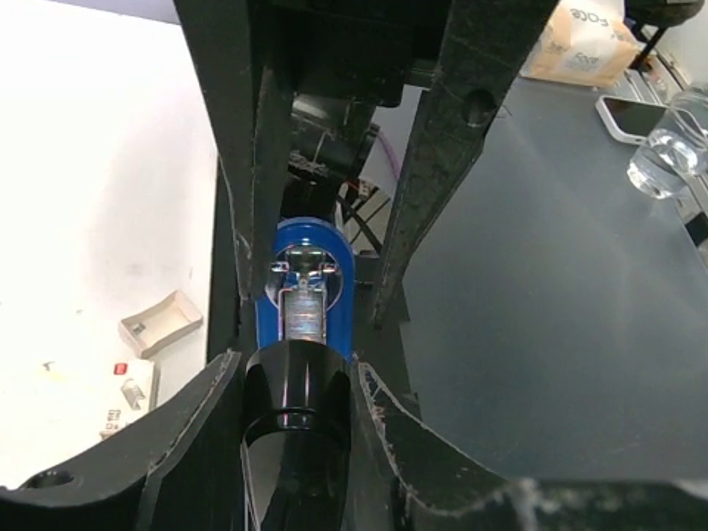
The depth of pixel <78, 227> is forty-five centimetres.
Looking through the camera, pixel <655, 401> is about fifty-two centimetres away.
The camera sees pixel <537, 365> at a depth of fifty-one centimetres.
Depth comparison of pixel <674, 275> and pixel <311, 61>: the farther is pixel <674, 275>.
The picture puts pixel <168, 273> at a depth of forty-five centimetres.
